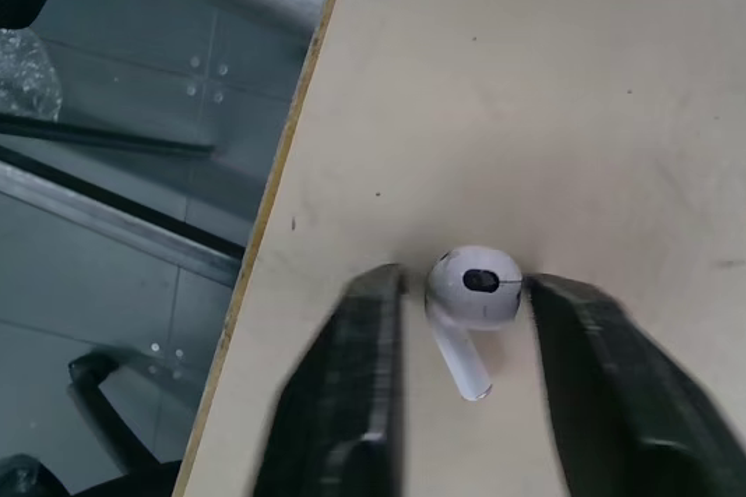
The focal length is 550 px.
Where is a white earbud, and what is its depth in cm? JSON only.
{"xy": [474, 286], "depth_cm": 10.2}
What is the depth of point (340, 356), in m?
0.07
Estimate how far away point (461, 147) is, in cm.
10.1
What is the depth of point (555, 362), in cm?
8.8
